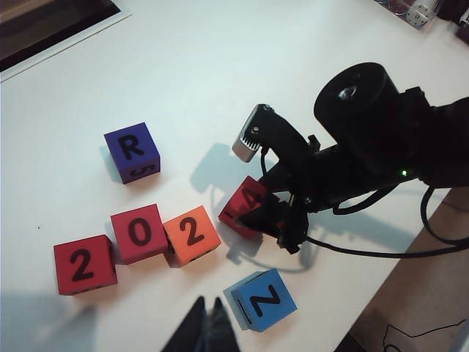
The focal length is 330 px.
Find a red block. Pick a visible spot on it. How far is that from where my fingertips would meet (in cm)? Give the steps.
Where the fingertips would meet: pixel (208, 310), depth ~ 9.5 cm
Red block: pixel (85, 268), depth ~ 34.4 cm
Ahead = object depth - fingertip depth = 34.4 - 9.5 = 24.9 cm
Right of the fingertips ~ -15.1 cm
Down from the fingertips ~ 5.6 cm
Distance = sqrt(ahead**2 + right**2 + down**2) = sqrt(24.9**2 + (-15.1)**2 + 5.6**2) = 29.7 cm
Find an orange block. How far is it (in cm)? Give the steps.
Location: (193, 236)
Edges: (169, 246), (212, 224)
Size in pixels = sqrt((212 - 169)**2 + (246 - 224)**2) = 48 px
Real size ~ 5.4 cm
Depth = focal length * real size / size in pixels = 330 * 5.4 / 48 = 37.1 cm
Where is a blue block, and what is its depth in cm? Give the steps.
Location: (130, 144)
Edges: (125, 127), (143, 176)
Size in pixels = sqrt((143 - 125)**2 + (176 - 127)**2) = 52 px
Real size ~ 6.5 cm
Depth = focal length * real size / size in pixels = 330 * 6.5 / 52 = 41.2 cm
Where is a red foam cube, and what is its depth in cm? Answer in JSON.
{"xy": [245, 201], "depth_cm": 39.9}
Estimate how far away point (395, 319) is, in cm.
121.8
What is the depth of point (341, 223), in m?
0.479
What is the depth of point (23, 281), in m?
0.372
